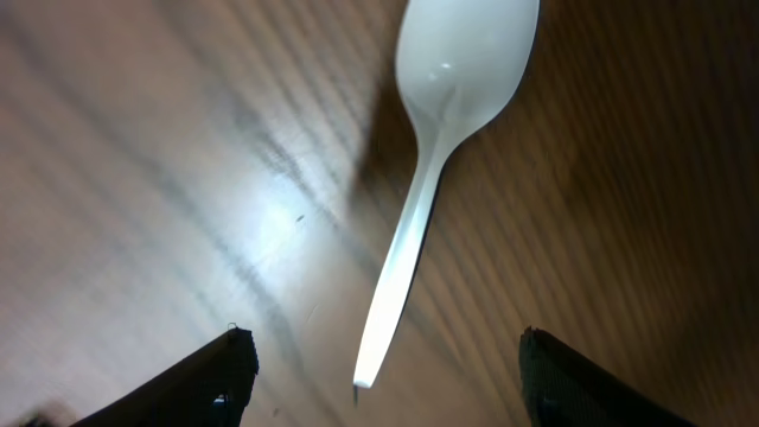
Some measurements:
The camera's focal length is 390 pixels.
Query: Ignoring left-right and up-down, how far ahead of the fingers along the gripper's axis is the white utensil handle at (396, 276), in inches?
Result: 1.9 in.
